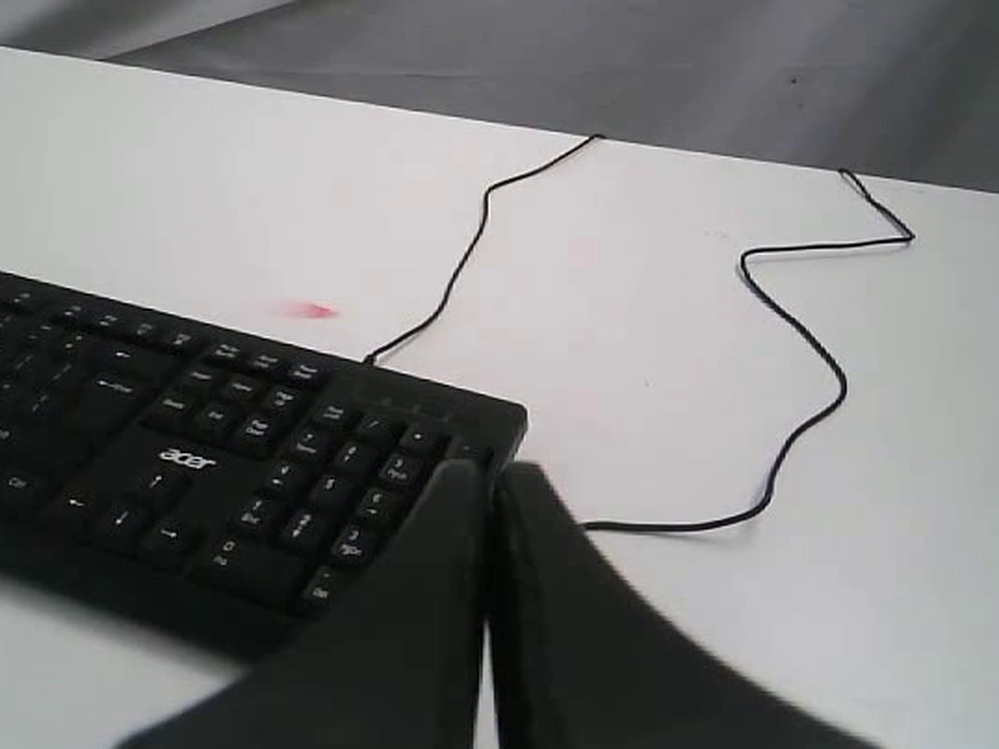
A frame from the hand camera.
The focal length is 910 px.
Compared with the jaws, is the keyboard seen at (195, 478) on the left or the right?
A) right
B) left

B) left

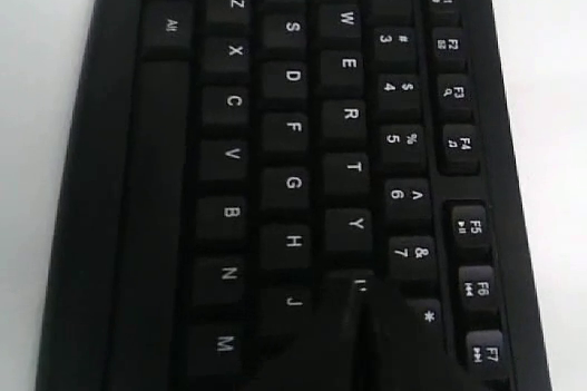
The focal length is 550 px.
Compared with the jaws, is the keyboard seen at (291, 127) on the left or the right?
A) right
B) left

B) left

